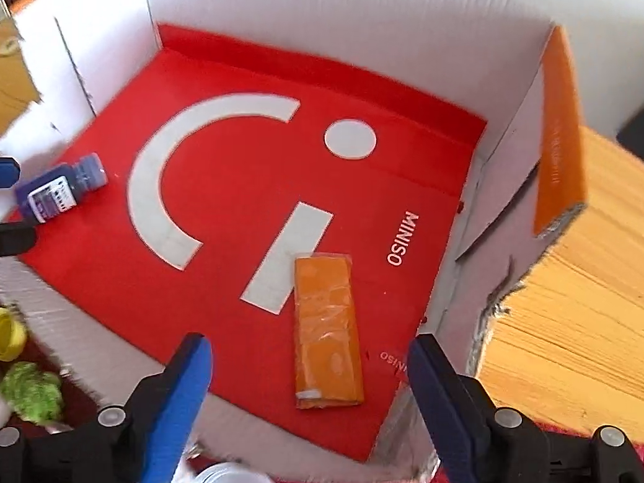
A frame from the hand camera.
The orange packet is approximately 3.1 centimetres in width.
From the viewpoint of this photo, the orange packet is 18.4 centimetres away.
